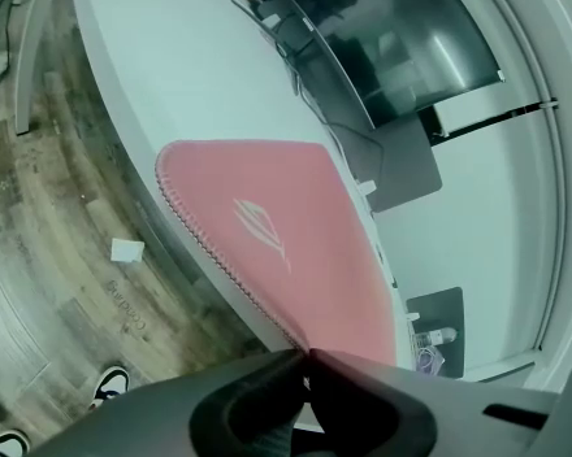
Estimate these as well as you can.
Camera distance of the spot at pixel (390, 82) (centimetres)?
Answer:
~36.5 cm
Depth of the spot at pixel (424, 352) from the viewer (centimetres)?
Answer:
~67.6 cm
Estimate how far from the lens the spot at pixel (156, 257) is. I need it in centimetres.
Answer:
~75.2 cm
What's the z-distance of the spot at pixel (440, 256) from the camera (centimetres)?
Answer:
~83.2 cm
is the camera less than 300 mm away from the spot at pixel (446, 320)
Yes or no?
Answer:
no
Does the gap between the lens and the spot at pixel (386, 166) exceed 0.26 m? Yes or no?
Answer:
yes
